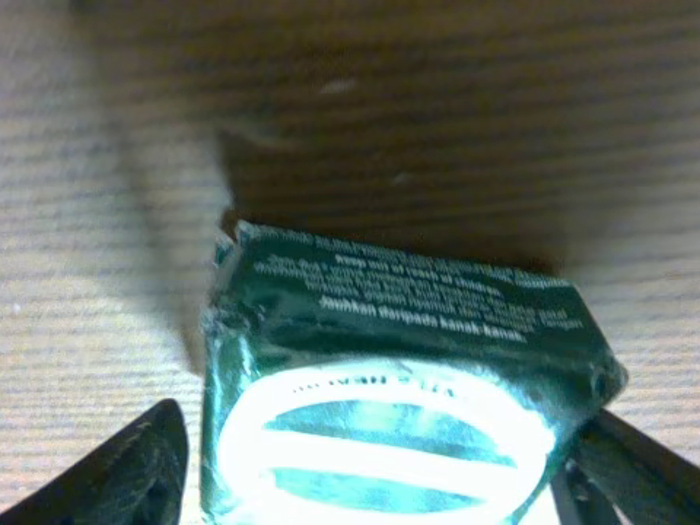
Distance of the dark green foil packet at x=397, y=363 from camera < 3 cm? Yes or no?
no
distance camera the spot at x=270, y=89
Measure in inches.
2.8 in
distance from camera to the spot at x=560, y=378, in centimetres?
6.6 cm
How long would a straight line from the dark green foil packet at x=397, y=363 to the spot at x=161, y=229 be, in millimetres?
50 mm
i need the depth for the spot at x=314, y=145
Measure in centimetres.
7.6 cm
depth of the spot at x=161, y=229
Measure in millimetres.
85 mm
